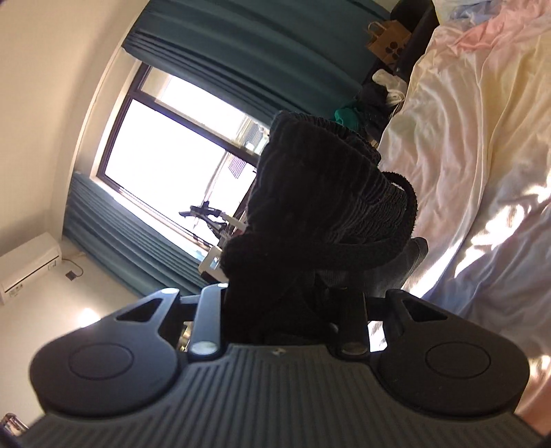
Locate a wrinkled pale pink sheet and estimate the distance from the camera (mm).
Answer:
(481,137), 292 mm

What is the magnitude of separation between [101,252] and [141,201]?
0.662 metres

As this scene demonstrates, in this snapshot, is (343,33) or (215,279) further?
(343,33)

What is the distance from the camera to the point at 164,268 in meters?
2.020

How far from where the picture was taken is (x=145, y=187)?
211.9cm

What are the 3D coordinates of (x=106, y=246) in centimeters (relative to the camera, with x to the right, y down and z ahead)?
(-165.3, 30.4, 202.5)

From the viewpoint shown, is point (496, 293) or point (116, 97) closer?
point (496, 293)

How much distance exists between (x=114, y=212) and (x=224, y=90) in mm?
1392

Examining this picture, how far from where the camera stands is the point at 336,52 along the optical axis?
1.478m

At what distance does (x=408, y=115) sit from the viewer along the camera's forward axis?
21.55 inches

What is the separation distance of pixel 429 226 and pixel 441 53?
504 mm

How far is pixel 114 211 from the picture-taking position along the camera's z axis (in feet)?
6.254

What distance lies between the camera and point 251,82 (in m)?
1.564

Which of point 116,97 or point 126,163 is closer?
point 116,97

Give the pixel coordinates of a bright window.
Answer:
(172, 148)

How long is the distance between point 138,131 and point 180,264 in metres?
1.225

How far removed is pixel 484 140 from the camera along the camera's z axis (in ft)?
0.932

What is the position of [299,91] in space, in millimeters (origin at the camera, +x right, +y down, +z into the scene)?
(124, -815, 1568)

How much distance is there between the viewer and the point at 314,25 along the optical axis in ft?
4.681
